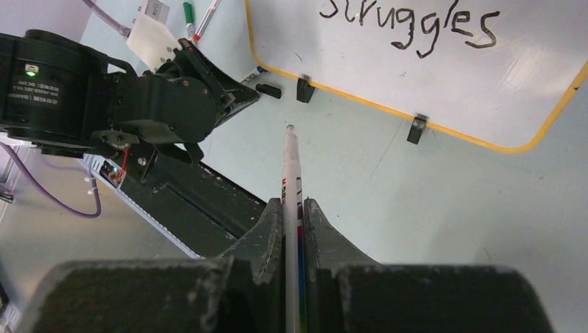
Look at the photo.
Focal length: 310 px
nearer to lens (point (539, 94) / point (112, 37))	Point (539, 94)
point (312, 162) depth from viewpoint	414 millimetres
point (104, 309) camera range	32 millimetres
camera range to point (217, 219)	461 millimetres
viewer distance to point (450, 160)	347 millimetres
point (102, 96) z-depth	248 millimetres
